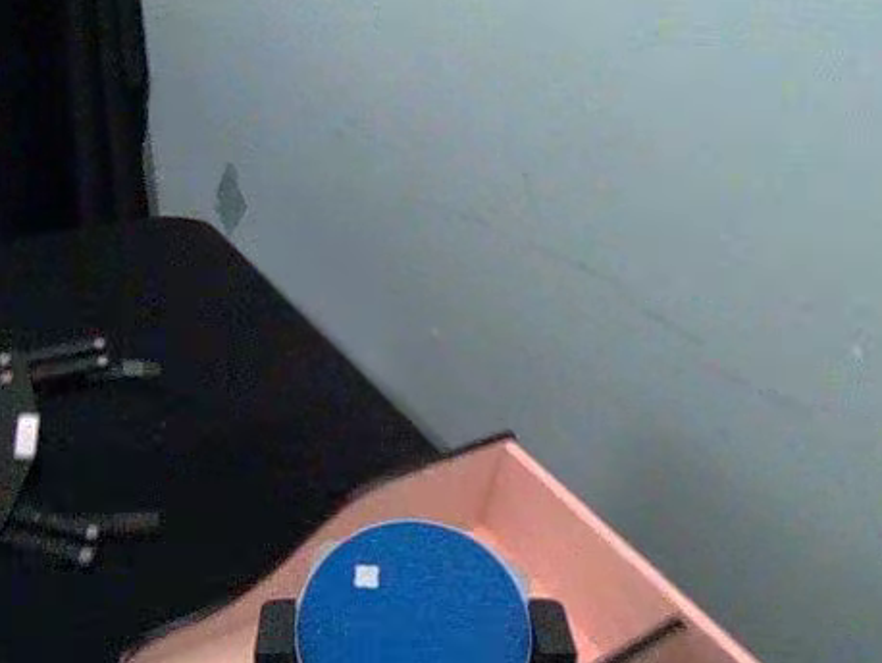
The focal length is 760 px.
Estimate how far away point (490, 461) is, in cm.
34.8
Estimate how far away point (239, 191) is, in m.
0.741
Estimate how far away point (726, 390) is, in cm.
35.1
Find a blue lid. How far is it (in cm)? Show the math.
Position in the image: (413, 629)
Opposite edges: (297, 635), (530, 635)
Apparent size = 530 − 297 = 233 px
Actual size ≈ 4.6 cm
Distance = focal length × actual size ÷ apparent size = 760 × 4.6 ÷ 233 = 15.0 cm
